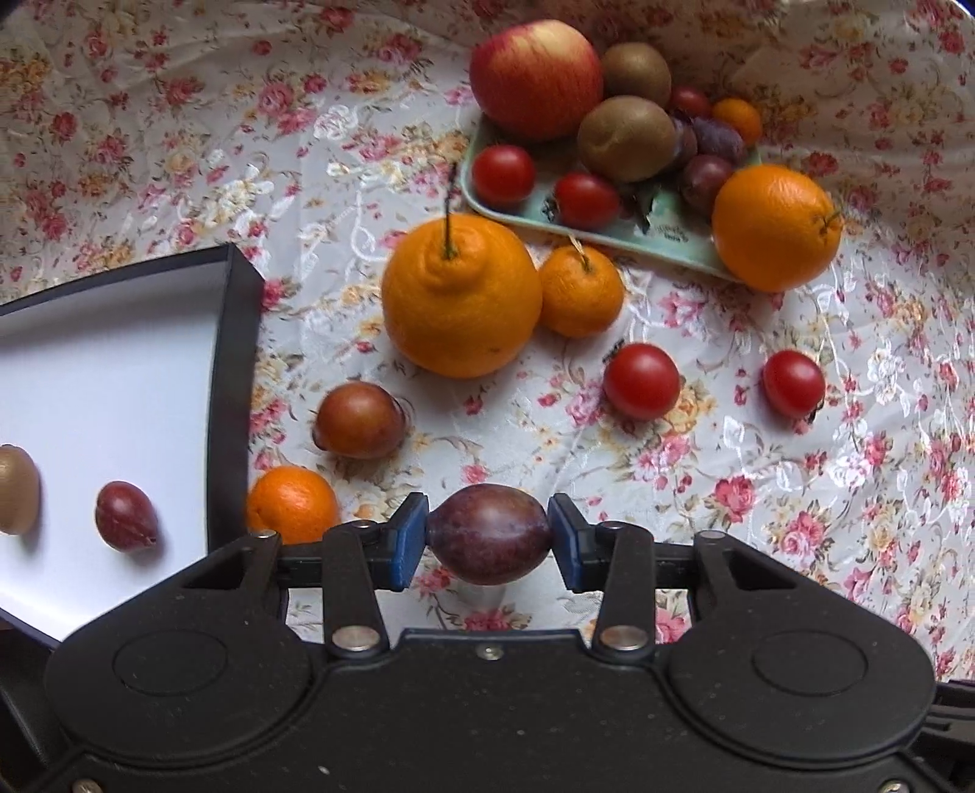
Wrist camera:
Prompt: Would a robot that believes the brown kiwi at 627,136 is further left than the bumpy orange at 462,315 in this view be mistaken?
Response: yes

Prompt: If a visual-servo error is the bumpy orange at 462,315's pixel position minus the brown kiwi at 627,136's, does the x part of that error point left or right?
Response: left

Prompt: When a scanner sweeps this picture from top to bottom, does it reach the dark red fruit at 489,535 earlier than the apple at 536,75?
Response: no

